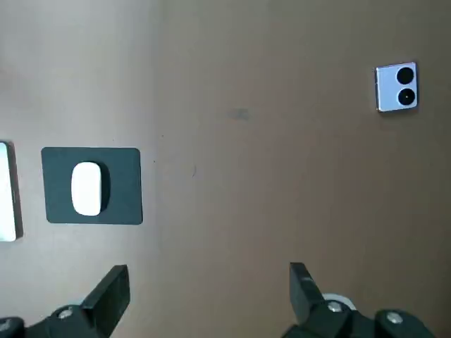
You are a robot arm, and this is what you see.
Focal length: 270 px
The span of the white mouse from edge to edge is 6.3 cm.
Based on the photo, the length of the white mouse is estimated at 11.0 cm.
